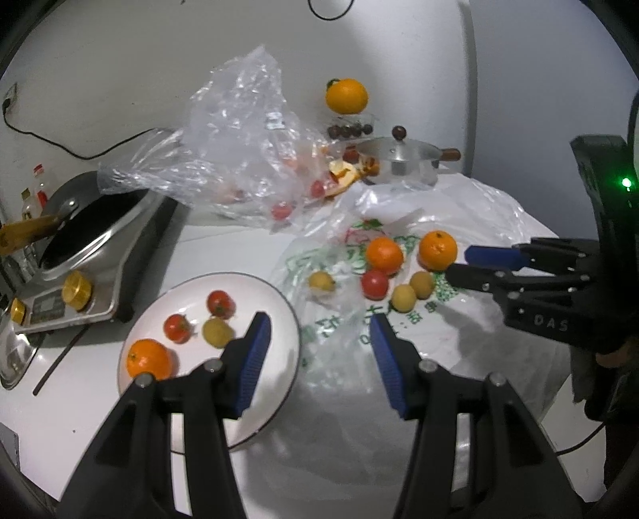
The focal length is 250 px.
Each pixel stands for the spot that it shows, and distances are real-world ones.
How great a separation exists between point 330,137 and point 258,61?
0.280 metres

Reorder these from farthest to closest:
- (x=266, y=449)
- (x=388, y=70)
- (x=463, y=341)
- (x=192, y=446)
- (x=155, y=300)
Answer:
(x=388, y=70) > (x=155, y=300) > (x=463, y=341) > (x=266, y=449) > (x=192, y=446)

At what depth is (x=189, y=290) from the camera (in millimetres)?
230

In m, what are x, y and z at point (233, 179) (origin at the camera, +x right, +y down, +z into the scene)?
(-0.122, -0.114, 0.328)

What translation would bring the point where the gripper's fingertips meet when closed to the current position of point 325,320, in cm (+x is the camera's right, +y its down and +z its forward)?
(0.7, 2.3, 8.8)

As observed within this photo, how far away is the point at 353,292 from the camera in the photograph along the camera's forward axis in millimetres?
239

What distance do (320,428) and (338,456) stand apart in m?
0.026

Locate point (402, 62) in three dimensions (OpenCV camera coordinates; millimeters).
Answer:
(254, -584, 527)

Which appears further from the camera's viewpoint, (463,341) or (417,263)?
(417,263)

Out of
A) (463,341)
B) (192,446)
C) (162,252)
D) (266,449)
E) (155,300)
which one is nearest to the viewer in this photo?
(192,446)

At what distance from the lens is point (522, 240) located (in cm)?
21.6

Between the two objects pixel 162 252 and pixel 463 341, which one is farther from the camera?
pixel 162 252

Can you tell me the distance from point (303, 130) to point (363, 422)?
38.6 cm

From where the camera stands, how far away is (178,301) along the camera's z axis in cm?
22.4

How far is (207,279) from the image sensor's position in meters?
0.235

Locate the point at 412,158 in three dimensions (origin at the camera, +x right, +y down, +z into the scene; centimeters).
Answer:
(16.0, -16.7, 36.9)

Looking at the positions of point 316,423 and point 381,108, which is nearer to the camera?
point 316,423

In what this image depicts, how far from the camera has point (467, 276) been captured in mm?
149

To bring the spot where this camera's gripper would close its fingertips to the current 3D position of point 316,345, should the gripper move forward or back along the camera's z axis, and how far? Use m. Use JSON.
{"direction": "forward", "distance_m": 0.069}

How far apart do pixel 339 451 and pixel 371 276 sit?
0.154 m

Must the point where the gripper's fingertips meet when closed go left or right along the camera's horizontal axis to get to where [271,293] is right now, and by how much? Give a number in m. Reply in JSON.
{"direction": "left", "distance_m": 0.041}

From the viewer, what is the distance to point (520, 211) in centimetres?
21.8

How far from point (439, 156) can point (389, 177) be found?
0.347ft

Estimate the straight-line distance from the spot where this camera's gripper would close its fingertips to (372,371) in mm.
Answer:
82

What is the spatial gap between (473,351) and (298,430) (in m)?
0.157

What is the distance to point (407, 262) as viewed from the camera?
0.874 feet

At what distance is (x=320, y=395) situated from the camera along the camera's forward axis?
0.163 metres
